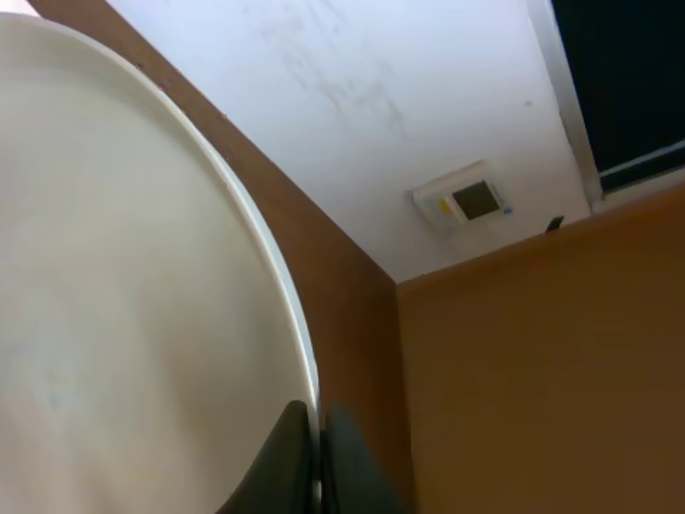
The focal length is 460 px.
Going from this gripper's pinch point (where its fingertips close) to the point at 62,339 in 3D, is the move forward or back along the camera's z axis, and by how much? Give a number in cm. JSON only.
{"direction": "forward", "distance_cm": 4.1}

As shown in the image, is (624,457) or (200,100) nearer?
(200,100)

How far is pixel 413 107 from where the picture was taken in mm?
623

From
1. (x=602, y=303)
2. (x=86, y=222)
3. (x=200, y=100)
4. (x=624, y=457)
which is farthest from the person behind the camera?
(x=602, y=303)

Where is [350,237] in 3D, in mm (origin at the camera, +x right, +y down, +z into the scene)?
(13, -35, 841)

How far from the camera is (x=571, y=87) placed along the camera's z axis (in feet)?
2.010

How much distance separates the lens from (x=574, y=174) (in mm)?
739

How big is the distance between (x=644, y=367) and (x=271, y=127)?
0.622 metres

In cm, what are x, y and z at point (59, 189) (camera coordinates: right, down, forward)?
(-7.9, -1.9, 12.3)

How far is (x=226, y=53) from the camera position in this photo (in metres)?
0.547

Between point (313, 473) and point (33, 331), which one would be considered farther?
point (33, 331)

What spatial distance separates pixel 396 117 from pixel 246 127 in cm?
20.7

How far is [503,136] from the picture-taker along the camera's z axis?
66.8cm

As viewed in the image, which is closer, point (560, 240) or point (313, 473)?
point (313, 473)

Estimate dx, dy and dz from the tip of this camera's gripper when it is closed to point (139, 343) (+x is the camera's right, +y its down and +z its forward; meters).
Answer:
(-0.052, -0.010, 0.034)

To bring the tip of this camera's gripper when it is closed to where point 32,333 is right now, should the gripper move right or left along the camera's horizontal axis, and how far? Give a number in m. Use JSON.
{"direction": "left", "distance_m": 0.091}

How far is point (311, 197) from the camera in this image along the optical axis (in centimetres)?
75.6

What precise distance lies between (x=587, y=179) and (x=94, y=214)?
2.559 ft

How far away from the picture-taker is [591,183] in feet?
2.487

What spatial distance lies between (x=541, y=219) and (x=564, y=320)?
179mm

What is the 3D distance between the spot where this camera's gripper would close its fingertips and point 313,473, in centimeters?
2.2

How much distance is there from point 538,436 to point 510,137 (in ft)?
1.430

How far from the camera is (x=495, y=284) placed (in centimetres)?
84.1

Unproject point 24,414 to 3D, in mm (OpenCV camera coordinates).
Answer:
(-102, 51, 141)

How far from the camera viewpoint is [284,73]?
57.4 cm

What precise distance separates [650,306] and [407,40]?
0.524 meters

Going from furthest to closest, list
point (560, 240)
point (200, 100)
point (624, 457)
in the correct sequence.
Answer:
point (560, 240) > point (624, 457) > point (200, 100)
